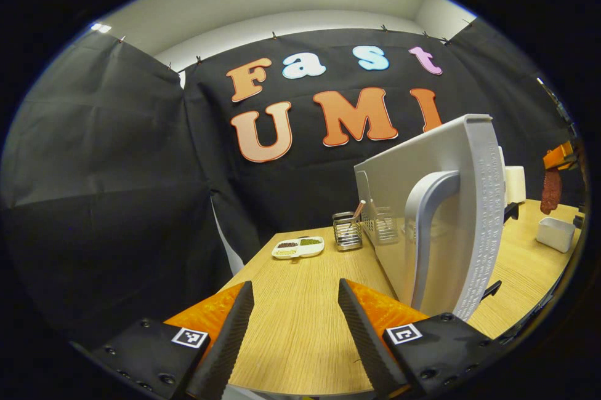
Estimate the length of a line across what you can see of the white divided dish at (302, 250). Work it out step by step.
True size ≈ 17.4 cm
Opposite edges: (272, 251), (324, 245)
Size in the image = √((324 − 272)² + (251 − 245)²) = 52 px
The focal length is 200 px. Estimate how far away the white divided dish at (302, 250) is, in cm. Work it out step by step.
Depth = focal length × true size ÷ size in the image = 200 × 17.4 ÷ 52 = 66.9 cm
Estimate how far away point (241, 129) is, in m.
1.00
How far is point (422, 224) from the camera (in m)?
0.12
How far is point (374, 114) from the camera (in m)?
0.86
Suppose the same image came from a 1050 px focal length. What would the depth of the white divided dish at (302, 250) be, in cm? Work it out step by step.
Depth = focal length × true size ÷ size in the image = 1050 × 17.4 ÷ 52 = 351.3 cm
